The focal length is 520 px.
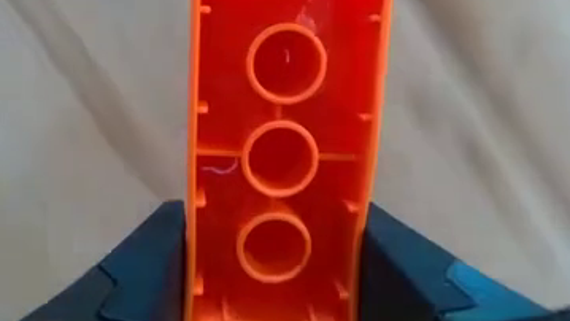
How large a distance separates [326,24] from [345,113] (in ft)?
0.048

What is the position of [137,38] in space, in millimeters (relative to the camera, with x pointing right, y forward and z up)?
(-43, 144, 35)

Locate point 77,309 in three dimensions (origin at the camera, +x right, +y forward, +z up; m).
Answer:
(-0.025, 0.060, -0.018)

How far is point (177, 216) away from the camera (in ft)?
0.305

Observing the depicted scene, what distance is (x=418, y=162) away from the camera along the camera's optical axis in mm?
163

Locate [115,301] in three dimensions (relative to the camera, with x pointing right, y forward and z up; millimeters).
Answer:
(-21, 63, -18)

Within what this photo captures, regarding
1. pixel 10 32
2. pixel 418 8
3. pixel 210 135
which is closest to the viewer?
pixel 210 135

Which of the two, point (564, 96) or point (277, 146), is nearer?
point (277, 146)

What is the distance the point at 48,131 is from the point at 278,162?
0.087 metres

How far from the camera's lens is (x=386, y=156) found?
161mm

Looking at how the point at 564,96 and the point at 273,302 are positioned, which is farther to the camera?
the point at 564,96

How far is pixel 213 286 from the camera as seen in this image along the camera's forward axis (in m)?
0.090

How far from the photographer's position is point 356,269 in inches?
3.48

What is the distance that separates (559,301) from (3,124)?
0.585ft

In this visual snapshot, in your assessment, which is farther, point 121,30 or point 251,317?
point 121,30

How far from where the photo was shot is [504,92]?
0.543 feet

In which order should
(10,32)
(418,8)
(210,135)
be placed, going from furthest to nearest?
(418,8), (10,32), (210,135)

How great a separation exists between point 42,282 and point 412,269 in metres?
0.115

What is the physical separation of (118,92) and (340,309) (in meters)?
0.090

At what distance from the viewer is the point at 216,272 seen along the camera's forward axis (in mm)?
89

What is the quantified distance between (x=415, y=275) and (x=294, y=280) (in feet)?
0.078

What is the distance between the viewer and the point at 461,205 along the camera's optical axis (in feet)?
0.548

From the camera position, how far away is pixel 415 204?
164mm
